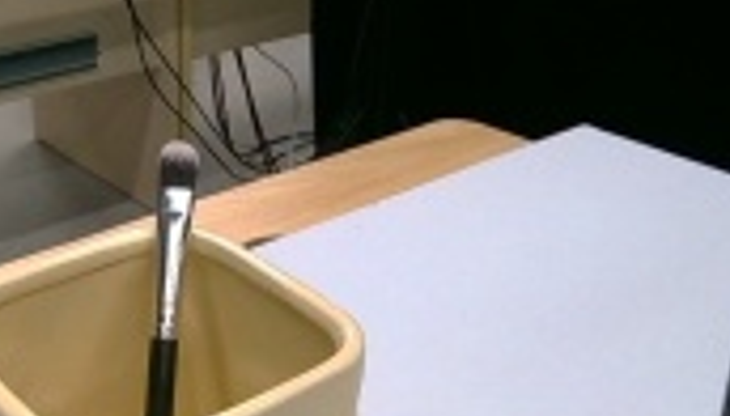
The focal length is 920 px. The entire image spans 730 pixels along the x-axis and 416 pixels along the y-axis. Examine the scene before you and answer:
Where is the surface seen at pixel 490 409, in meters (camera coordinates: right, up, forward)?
(0.046, -0.078, 0.366)

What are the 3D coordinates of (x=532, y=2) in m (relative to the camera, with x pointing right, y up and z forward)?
(0.228, 0.291, 1.412)

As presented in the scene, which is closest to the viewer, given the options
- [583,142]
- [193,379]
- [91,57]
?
[193,379]

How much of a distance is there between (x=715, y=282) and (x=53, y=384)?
1.116 ft

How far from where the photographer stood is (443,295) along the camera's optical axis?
440 millimetres

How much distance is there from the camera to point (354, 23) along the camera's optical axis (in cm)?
149.6

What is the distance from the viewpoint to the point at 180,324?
0.250m

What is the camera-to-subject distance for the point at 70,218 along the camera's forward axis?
5.893ft

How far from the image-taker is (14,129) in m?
2.208

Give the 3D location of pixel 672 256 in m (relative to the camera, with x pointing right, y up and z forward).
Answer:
(0.147, -0.025, 0.491)

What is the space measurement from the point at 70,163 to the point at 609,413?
184.1cm

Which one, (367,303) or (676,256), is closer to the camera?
(367,303)

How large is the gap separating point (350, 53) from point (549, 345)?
116.0cm

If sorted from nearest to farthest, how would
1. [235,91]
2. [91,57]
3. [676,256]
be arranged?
1. [676,256]
2. [91,57]
3. [235,91]

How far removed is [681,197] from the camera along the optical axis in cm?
55.7

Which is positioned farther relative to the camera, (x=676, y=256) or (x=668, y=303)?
(x=676, y=256)

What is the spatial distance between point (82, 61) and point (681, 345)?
52.22 inches

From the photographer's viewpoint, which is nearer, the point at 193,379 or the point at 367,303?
the point at 193,379

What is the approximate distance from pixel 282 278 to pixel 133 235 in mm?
44

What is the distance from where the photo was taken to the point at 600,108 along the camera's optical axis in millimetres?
1381

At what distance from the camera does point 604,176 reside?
575mm

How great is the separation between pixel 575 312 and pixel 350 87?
1.139m

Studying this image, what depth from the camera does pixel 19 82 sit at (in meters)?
1.482
